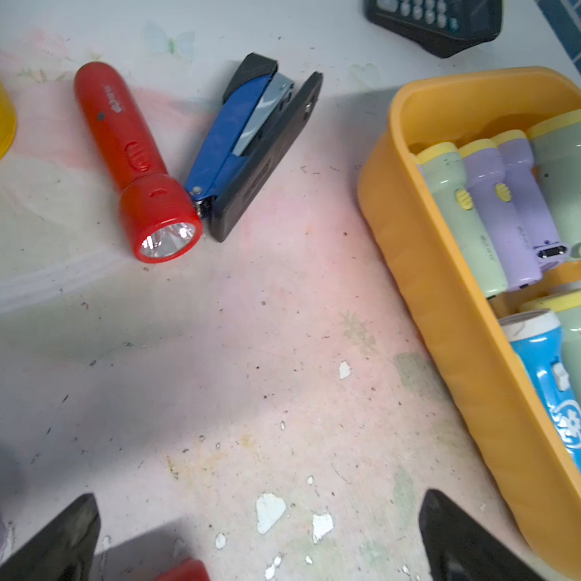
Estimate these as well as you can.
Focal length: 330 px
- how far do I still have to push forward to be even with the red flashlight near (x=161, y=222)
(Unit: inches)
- approximately 5 inches
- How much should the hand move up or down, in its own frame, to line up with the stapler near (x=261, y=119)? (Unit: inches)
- up: 4 inches
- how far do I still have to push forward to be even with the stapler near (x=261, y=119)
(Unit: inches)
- approximately 8 inches
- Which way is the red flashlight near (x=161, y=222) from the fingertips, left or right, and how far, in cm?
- left: 5 centimeters
